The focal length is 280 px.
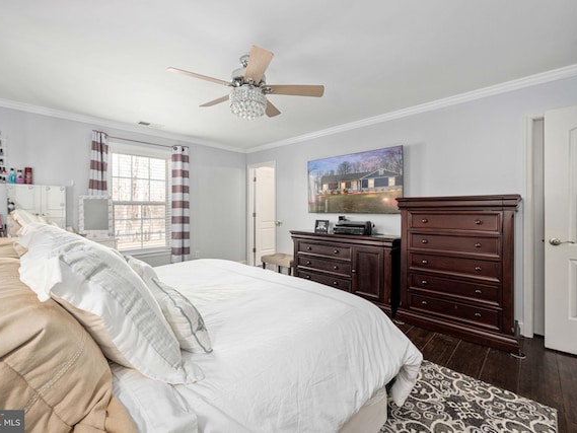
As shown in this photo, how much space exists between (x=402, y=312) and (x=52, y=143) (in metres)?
4.65

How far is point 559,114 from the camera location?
251 centimetres

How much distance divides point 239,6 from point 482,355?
3.26 metres

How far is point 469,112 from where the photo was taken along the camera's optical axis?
122 inches

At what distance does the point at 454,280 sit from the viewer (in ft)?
9.17

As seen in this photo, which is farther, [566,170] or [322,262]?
[322,262]

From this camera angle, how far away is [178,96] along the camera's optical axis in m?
2.99

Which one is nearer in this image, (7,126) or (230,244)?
(7,126)

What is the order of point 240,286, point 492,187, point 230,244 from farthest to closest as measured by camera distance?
point 230,244
point 492,187
point 240,286

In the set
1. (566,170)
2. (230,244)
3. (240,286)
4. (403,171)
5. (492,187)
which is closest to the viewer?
(240,286)

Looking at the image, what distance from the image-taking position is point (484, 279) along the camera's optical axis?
2636 millimetres

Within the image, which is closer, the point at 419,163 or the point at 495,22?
the point at 495,22

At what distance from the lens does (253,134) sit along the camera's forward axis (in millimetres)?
4486

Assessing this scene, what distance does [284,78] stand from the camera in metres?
2.60

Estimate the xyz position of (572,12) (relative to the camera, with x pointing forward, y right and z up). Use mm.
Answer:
(1848, 1816, 1307)

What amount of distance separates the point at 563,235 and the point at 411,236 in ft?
3.93

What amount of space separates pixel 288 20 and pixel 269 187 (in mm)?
4201

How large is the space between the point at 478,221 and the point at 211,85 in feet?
9.43

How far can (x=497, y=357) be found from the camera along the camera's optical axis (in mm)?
2417

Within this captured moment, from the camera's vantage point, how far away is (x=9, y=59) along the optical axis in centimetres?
222

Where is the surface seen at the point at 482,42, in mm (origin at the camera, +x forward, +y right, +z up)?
(2136, 1448, 1308)

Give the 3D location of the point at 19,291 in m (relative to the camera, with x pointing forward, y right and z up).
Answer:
(0.81, -0.81, -0.23)

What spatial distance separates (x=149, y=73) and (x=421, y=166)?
312cm
